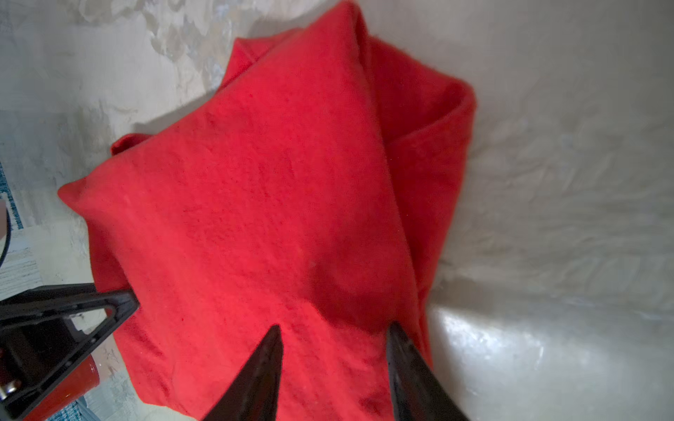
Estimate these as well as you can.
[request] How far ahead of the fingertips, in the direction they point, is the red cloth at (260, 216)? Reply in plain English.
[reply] I'd say 0.036 m.
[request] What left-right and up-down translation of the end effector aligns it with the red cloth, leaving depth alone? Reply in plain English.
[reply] It needs 0.032 m left and 0.034 m up.
